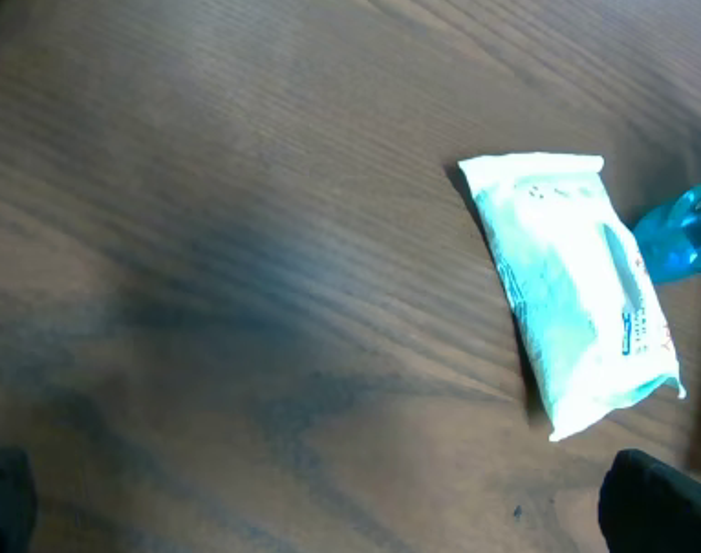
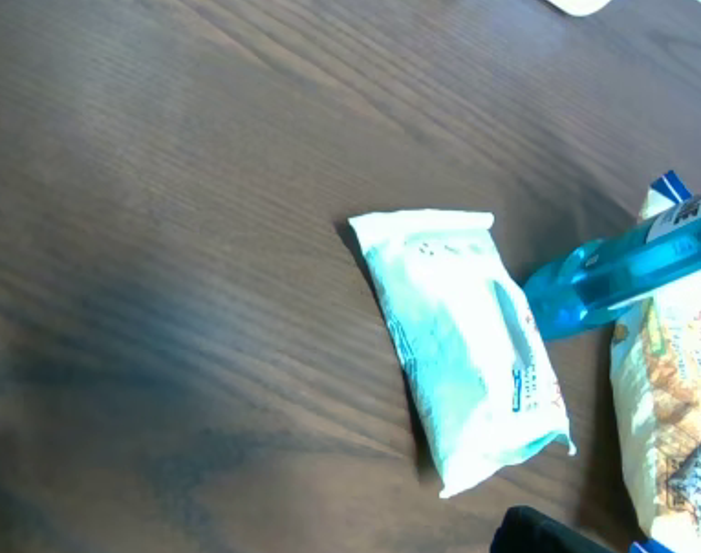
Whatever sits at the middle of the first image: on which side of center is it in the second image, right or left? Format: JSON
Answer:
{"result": "left"}
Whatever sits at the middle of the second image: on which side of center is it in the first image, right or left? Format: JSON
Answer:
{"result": "right"}
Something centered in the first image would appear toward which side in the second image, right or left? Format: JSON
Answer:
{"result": "left"}
